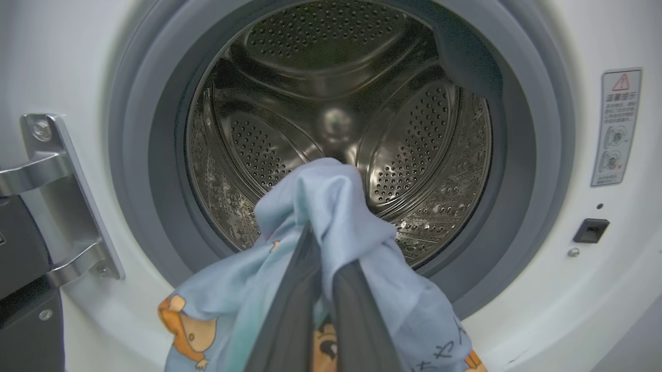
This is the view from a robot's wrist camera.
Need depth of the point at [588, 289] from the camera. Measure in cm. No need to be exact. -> 20 cm
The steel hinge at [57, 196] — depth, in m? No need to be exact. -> 0.16 m
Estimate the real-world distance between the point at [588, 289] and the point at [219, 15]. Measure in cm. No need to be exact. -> 34 cm
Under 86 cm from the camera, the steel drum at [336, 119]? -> Yes
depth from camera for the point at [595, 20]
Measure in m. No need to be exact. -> 0.12 m
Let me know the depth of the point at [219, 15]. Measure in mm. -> 122 mm
